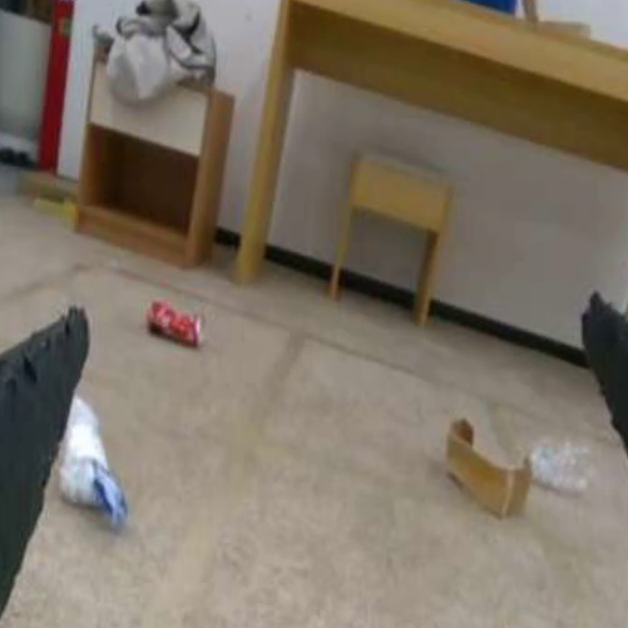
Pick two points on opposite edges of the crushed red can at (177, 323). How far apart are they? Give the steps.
True size: about 12.7 cm
Edge pixels: (146, 313), (201, 332)
Size in the image = sqrt((201 - 146)^2 + (332 - 313)^2) = 58 px
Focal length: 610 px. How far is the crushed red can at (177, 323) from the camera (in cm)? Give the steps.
Distance = focal length * true size / size in the image = 610 * 12.7 / 58 = 133.6 cm
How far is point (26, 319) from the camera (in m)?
1.28
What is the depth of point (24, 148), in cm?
270.2
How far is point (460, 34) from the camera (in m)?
1.82
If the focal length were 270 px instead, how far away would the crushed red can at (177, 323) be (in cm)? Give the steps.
Distance = focal length * true size / size in the image = 270 * 12.7 / 58 = 59.1 cm
